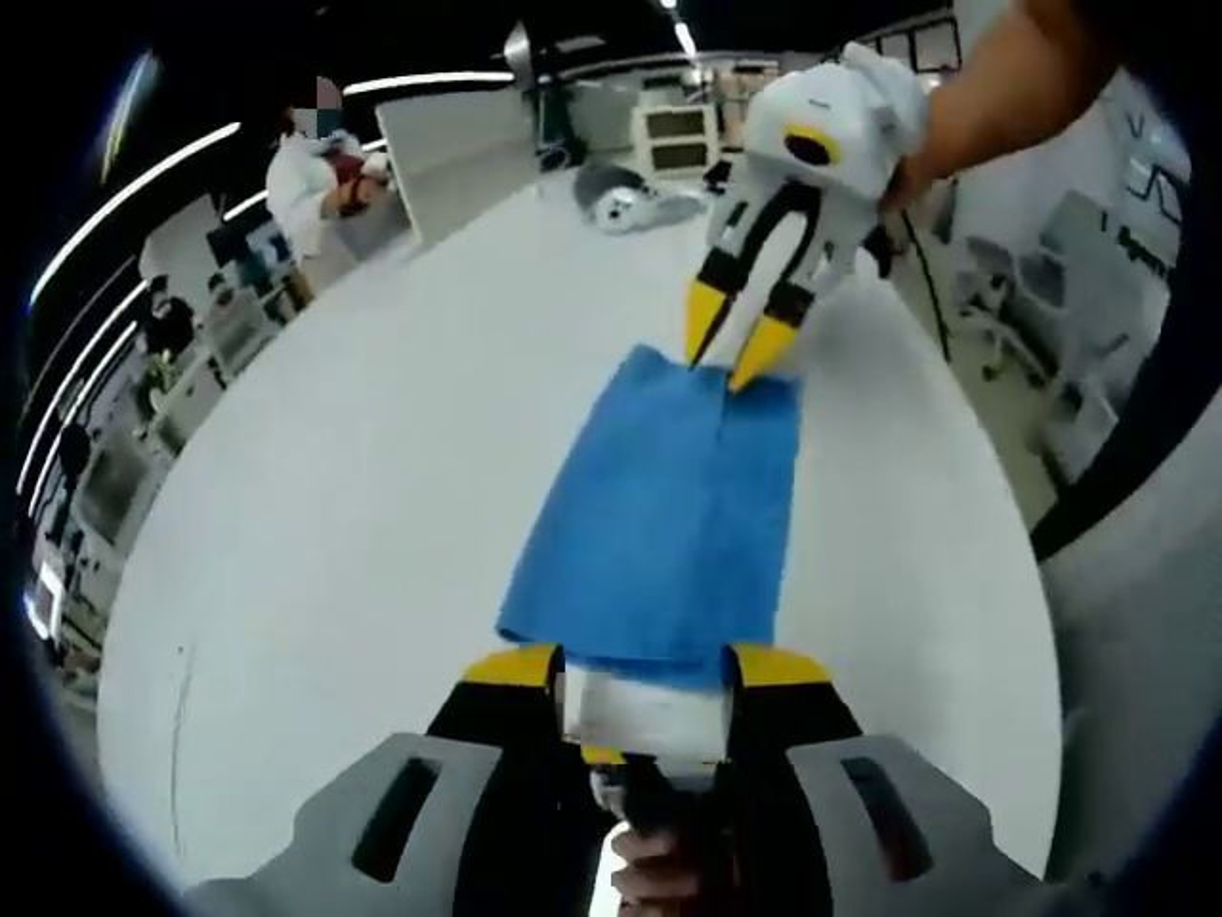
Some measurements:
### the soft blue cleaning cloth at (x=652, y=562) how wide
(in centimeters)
Around 11 centimeters, I'd say.

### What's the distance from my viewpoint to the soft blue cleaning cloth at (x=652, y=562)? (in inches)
Looks like 7 inches.

